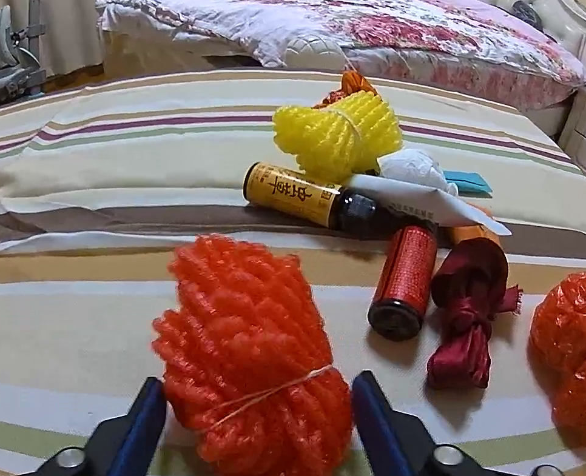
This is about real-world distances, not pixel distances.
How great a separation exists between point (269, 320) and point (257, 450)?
0.04 meters

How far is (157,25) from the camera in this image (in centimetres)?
88.7

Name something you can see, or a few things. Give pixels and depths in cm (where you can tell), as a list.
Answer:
- red can (405, 278): 15.0 cm
- yellow foam net (338, 133)
- striped bedsheet (11, 260): 16.6 cm
- dark red ribbon (466, 308): 13.9 cm
- brown bottle (308, 193): 18.8 cm

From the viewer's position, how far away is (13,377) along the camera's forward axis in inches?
4.64

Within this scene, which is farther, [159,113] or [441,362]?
[159,113]

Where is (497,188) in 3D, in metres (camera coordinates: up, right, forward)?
(0.042, 0.155, 0.251)

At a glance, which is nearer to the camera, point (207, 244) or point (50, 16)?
point (207, 244)

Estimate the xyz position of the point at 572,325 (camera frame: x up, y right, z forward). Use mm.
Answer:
(-32, 125, 127)

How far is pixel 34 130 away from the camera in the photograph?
289mm

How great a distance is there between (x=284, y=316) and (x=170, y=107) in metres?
0.27

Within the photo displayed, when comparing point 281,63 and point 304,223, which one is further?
point 281,63

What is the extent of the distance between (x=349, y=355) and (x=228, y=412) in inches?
2.71

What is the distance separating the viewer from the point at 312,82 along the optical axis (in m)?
0.37

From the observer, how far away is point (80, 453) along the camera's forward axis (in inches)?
2.47

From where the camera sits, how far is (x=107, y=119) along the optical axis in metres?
0.29

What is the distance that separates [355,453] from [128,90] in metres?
0.39

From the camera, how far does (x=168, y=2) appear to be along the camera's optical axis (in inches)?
34.45

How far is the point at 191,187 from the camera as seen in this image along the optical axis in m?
0.22
